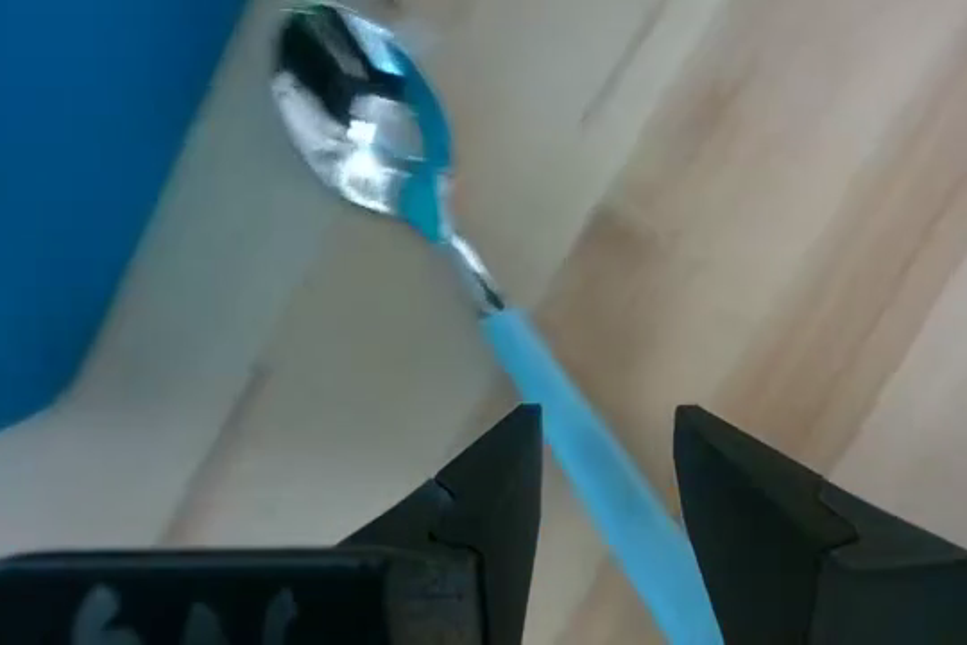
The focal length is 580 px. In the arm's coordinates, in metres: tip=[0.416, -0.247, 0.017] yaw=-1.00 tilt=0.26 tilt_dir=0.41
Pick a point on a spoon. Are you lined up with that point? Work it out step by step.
Spoon: pixel (550, 386)
Spot straight below the gripper: (602, 413)
Offset right in the image: about -0.011 m
Offset up in the image: about 0.007 m
Image right, in the arm's axes = (cos(yaw), sin(yaw)) = (cos(-1.00), sin(-1.00)) = (0.540, -0.841)
Image up, in the arm's axes = (-sin(yaw), cos(yaw)) = (0.841, 0.540)
Move = offset right * image right + offset up * image up = -0.011 * (0.540, -0.841) + 0.007 * (0.841, 0.540) = (0.000, 0.013) m
Goal = tip + move = (0.416, -0.247) + (0.000, 0.013) = (0.416, -0.234) m
Length of the move = sqrt(0.000^2 + 0.013^2) = 0.013 m
Lined up (within 0.02 m)? 0.013 < 0.02, so yes
